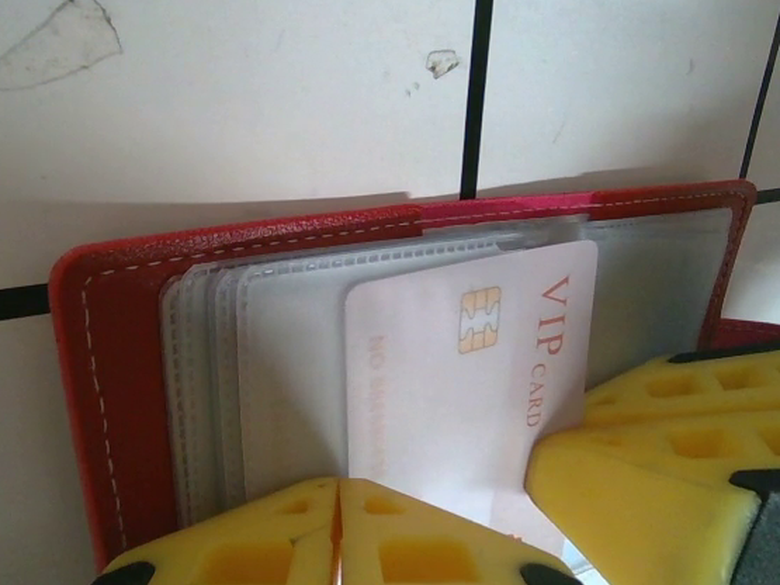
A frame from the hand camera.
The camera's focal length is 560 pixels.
### How far is it from the fingertips to the small red folding card holder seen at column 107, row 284 in inches? A rough figure will do. Answer in JSON.
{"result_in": 2}

